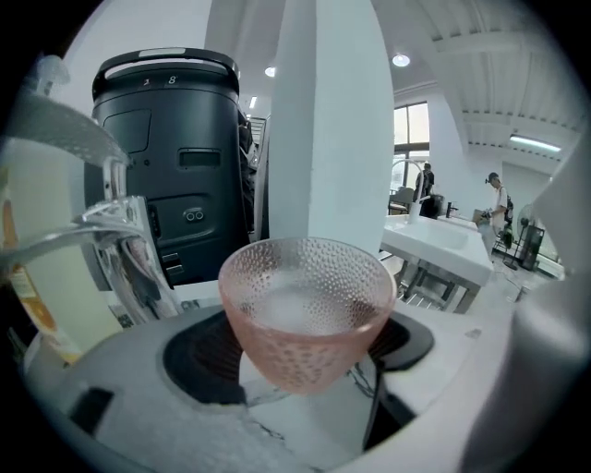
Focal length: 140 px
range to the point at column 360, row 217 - 247 millimetres.
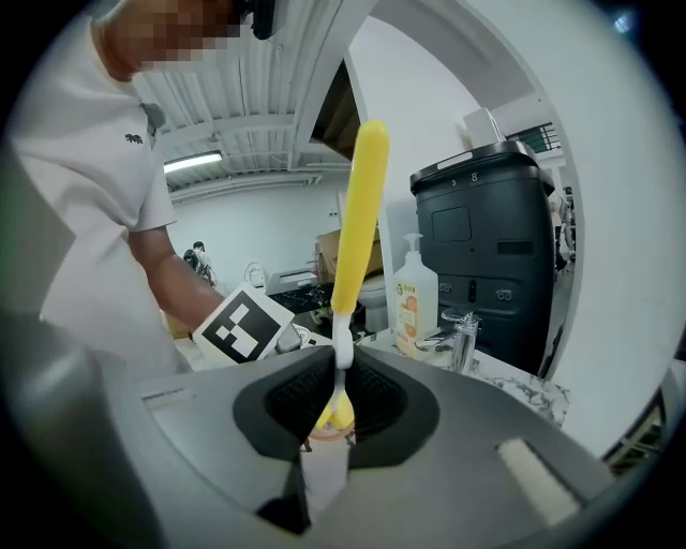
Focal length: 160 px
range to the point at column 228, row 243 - 2993 millimetres.
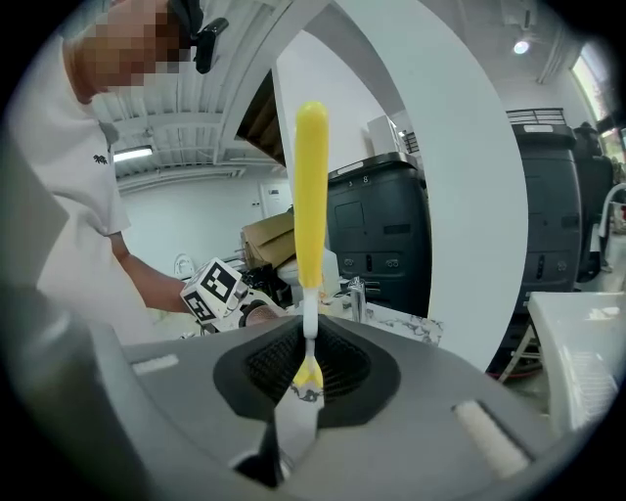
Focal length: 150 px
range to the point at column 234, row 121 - 1524 millimetres.
